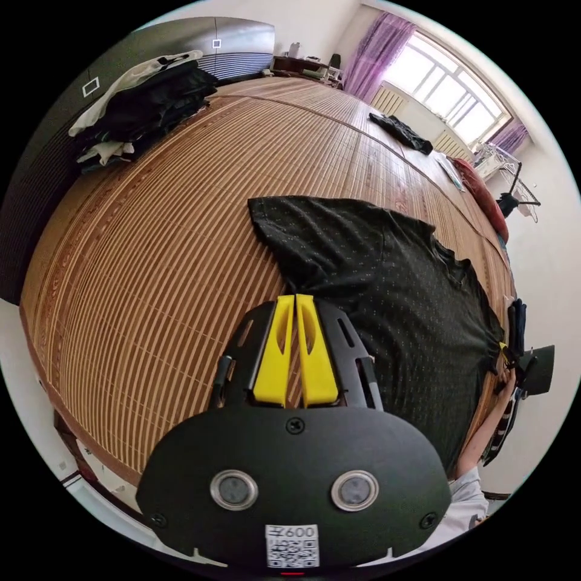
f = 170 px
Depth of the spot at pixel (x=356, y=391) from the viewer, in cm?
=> 6.1 cm
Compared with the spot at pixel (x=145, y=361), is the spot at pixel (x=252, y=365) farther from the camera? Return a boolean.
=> False
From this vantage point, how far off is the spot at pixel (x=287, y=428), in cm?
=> 4.6 cm
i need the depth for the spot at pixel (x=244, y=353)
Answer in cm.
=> 7.8 cm
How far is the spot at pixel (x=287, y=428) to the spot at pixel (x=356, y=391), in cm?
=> 3.2 cm
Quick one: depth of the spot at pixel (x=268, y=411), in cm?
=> 5.0 cm
